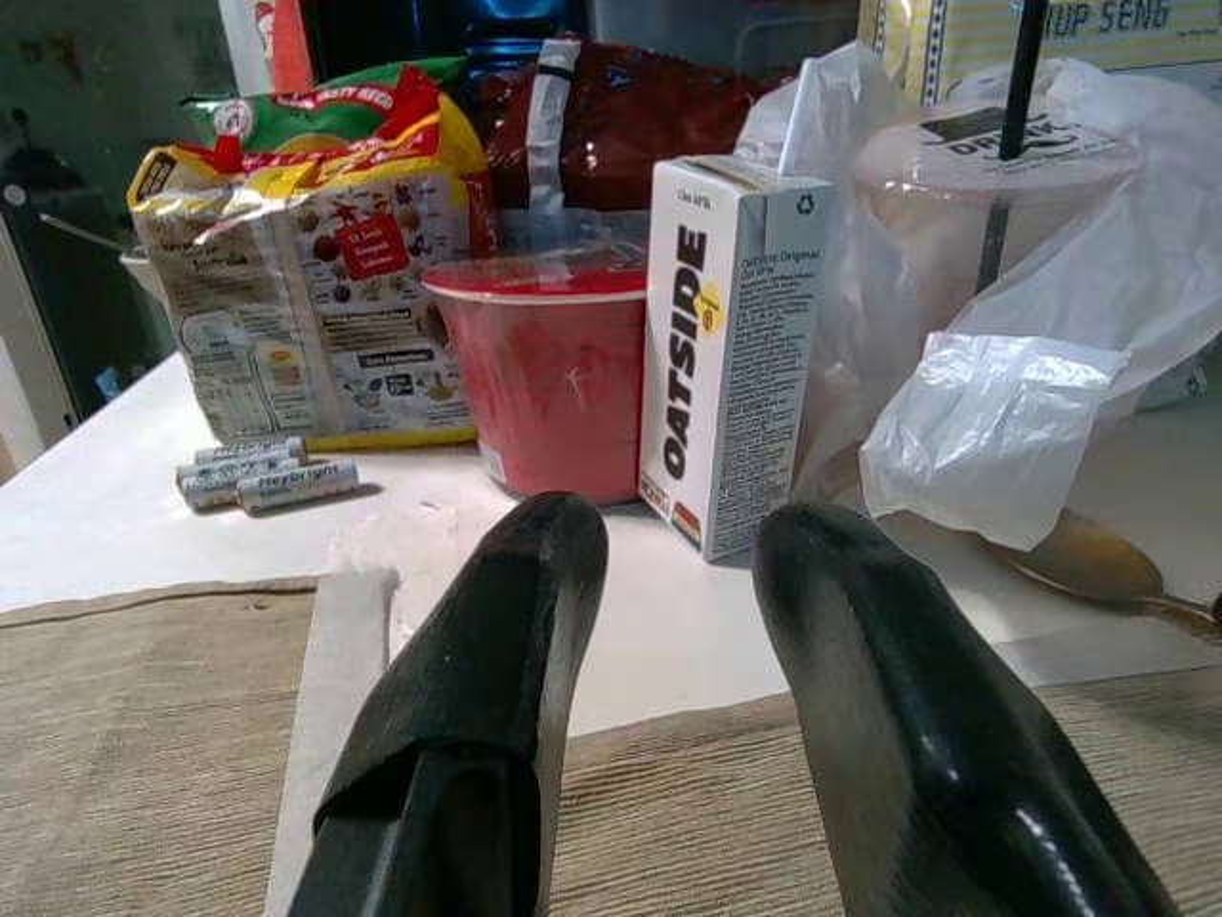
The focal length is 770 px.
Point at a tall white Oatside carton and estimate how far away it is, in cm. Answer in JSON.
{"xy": [732, 344], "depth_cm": 22.3}
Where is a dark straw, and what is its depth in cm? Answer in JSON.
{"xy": [1022, 79], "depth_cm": 21.1}
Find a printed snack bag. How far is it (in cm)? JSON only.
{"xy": [316, 289], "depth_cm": 34.0}
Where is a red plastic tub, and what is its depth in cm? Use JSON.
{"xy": [554, 394], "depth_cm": 28.1}
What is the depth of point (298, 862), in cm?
15.9
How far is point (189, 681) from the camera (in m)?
0.214
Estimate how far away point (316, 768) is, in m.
0.184
